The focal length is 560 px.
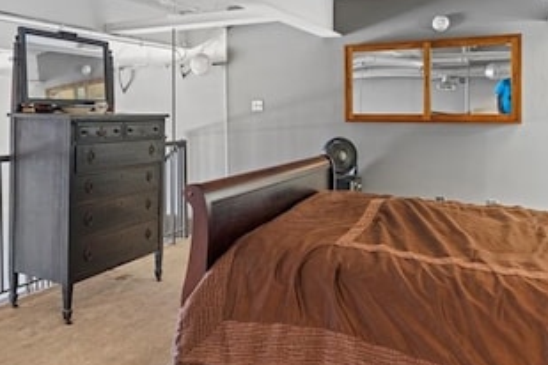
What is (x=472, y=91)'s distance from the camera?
5.06 m

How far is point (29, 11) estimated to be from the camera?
179 inches

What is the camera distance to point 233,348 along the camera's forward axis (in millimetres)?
2075

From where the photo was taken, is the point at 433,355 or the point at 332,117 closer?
the point at 433,355

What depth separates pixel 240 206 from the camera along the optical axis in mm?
2374

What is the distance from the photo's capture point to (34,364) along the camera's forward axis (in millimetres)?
2733

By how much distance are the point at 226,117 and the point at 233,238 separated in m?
3.85

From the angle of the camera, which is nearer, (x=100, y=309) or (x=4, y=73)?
(x=100, y=309)

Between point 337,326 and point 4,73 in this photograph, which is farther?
point 4,73

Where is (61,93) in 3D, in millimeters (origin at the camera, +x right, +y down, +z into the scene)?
(-1417, -596, 3537)

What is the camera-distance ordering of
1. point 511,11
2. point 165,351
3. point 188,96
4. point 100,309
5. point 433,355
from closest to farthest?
point 433,355, point 165,351, point 100,309, point 511,11, point 188,96

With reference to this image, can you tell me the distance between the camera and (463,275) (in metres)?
1.91

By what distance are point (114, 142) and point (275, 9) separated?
1.64m

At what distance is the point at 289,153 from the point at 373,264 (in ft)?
12.8

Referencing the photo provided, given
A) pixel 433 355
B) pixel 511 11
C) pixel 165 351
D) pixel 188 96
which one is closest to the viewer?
pixel 433 355

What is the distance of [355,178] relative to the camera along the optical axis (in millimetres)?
5381

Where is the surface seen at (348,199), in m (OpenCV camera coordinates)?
(0.38, 0.08, 3.00)

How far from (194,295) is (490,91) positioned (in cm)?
381

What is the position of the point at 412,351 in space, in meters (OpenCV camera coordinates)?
(0.42, 0.52, 1.86)

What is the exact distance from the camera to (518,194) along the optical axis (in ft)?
16.5

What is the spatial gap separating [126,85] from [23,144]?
11.2 feet

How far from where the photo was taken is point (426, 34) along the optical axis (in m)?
5.12

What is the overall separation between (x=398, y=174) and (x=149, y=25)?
273 cm
